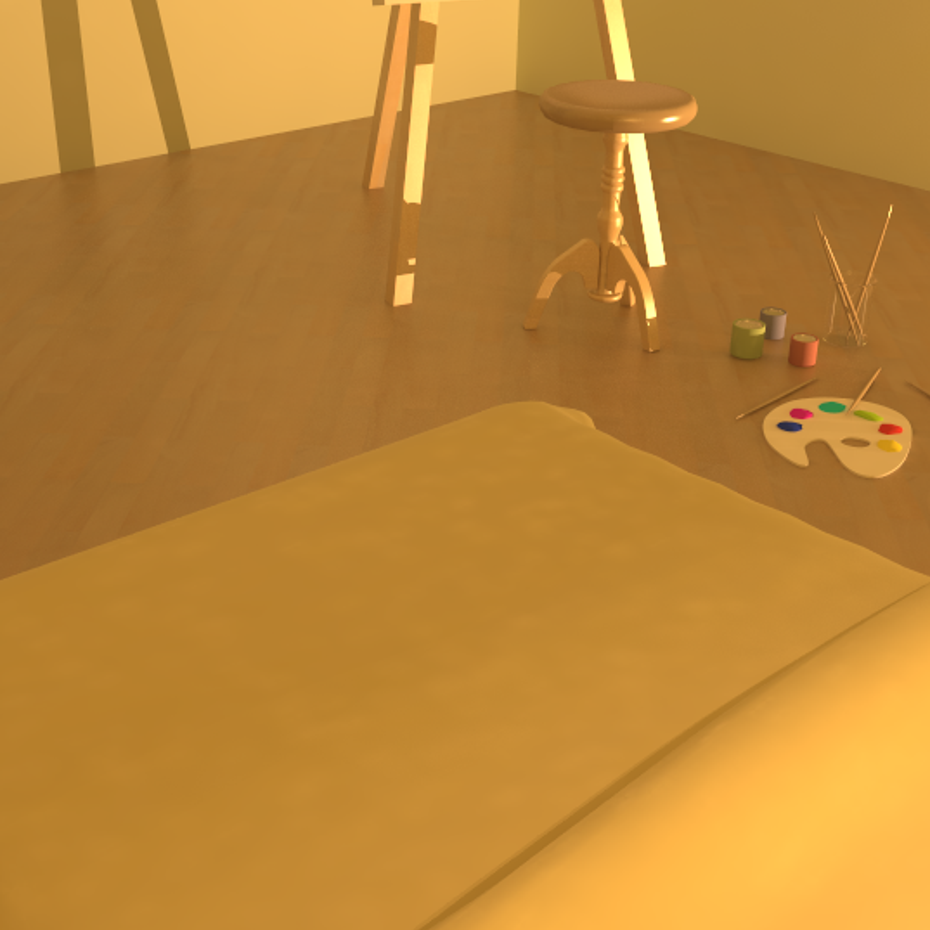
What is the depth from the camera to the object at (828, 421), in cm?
309.7
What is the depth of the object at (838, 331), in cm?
353.4
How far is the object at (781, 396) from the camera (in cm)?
325.8
